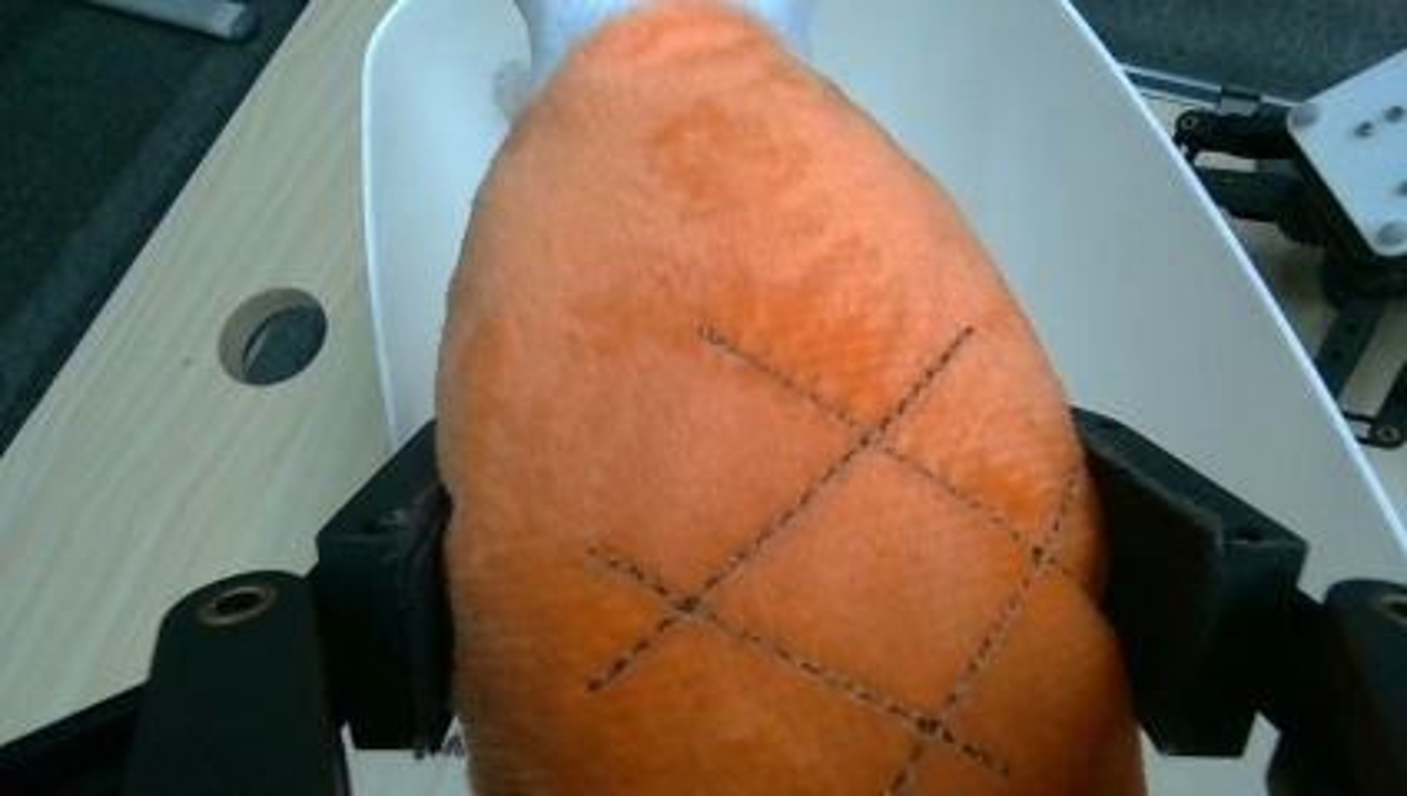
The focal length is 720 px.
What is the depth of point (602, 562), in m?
0.064
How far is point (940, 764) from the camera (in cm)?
6.5
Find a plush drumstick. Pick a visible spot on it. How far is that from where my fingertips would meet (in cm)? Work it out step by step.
Where the fingertips would meet: pixel (765, 446), depth ≈ 11.4 cm
Plush drumstick: pixel (774, 555), depth ≈ 6.3 cm
Ahead = object depth − fingertip depth = 6.3 − 11.4 = -5.1 cm
Right of the fingertips ≈ -0.3 cm
Down from the fingertips ≈ 0.6 cm
Distance = √(ahead² + right² + down²) = √((-5.1)² + (-0.3)² + 0.6²) = 5.1 cm
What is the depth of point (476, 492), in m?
0.068
